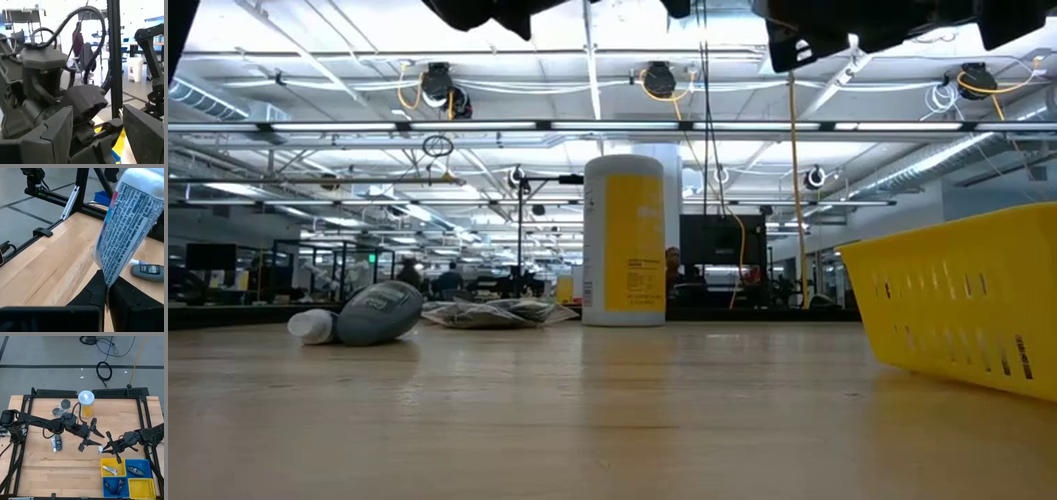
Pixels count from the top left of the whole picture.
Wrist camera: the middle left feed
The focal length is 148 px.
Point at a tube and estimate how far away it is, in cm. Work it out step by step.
Position in the image: (128, 222)
Edge pixels: (109, 205), (148, 231)
Span in pixels = √((148 − 109)² + (231 − 205)²) = 47 px
True span ≈ 2.3 cm
Depth = focal length × true span / span in pixels = 148 × 2.3 / 47 = 7.2 cm
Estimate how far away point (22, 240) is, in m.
1.757
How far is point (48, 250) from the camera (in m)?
0.421
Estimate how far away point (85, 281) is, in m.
0.359
